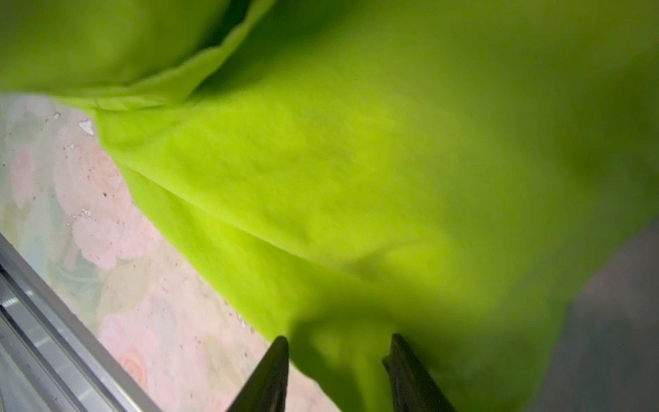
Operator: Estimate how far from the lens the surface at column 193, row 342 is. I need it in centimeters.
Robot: 13.6
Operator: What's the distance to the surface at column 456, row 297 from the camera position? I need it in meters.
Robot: 0.089
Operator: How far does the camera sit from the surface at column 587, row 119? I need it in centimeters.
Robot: 7.7
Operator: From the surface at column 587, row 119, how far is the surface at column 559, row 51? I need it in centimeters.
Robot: 2.3
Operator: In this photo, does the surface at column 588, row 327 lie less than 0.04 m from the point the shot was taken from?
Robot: no
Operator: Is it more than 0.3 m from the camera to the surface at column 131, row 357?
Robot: no
